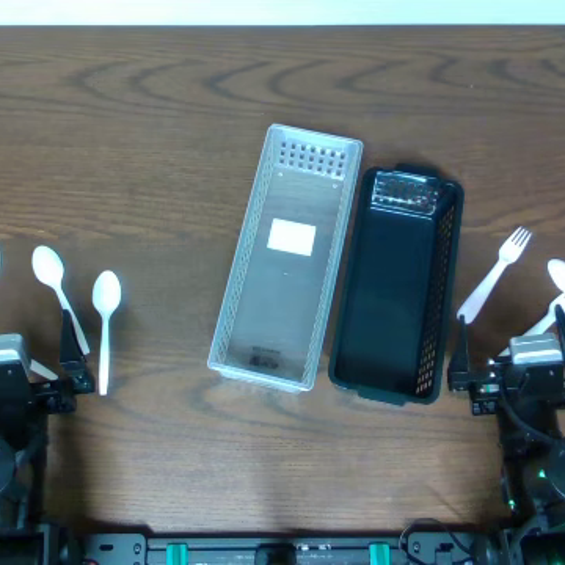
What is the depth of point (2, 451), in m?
0.594
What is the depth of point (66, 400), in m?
0.707
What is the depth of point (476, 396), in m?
0.701
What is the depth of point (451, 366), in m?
0.721
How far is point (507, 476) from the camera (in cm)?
68.6
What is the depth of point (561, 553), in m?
0.633
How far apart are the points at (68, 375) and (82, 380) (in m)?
0.015
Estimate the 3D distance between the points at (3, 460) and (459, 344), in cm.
45.3
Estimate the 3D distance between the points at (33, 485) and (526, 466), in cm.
44.8
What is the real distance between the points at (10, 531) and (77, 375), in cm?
15.8
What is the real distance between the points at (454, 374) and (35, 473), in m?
0.416
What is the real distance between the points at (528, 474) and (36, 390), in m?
0.458
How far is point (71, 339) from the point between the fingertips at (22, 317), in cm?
7.3
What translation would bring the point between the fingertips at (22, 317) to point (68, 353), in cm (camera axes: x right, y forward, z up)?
6.0, -5.1, -3.3
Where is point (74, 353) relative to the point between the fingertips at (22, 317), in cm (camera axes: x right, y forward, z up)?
6.6, -5.2, -3.3
